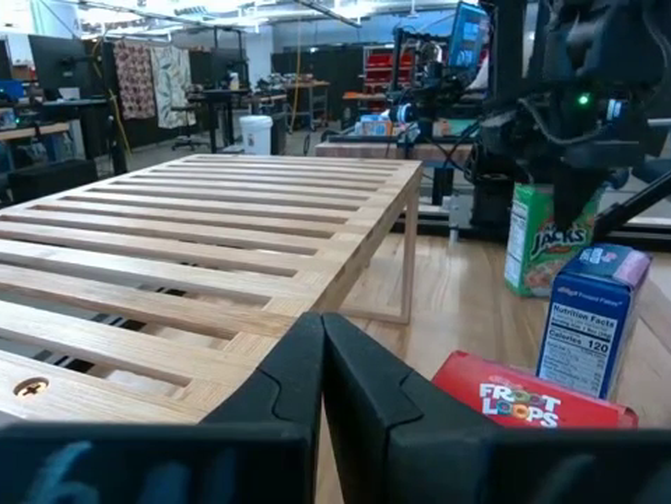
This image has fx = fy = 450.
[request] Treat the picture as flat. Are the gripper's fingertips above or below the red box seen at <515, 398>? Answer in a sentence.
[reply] In the picture, the gripper's fingertips are above the red box seen at <515, 398>.
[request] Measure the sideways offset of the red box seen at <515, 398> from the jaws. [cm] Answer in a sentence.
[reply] The sideways correction needed to align the end effector with the red box seen at <515, 398> is 8.1 cm right.
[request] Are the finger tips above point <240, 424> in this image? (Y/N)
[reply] Y.
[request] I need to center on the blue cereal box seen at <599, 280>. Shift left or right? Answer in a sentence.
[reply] To center on the blue cereal box seen at <599, 280>, the arm must translate right.
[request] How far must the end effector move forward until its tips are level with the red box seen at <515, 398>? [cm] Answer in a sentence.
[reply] The gripper's remaining advance to be level with the red box seen at <515, 398> is 5.1 cm.
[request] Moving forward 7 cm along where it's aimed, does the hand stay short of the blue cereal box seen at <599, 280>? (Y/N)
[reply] Y.
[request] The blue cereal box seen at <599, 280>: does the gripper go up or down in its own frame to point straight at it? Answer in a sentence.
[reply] To aim directly at the blue cereal box seen at <599, 280>, the end effector must shift, in its own frame, down.
